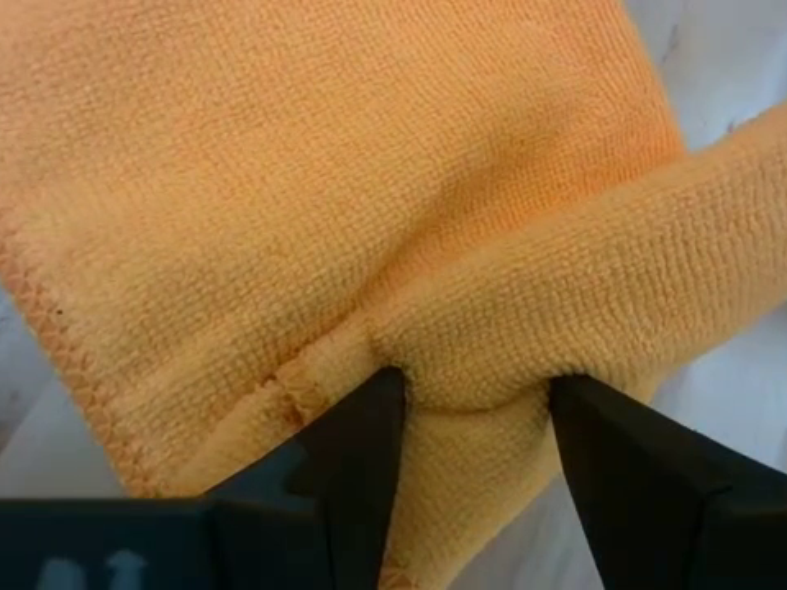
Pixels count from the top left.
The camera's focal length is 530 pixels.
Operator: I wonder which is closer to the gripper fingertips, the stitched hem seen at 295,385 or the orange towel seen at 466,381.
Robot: It's the orange towel.
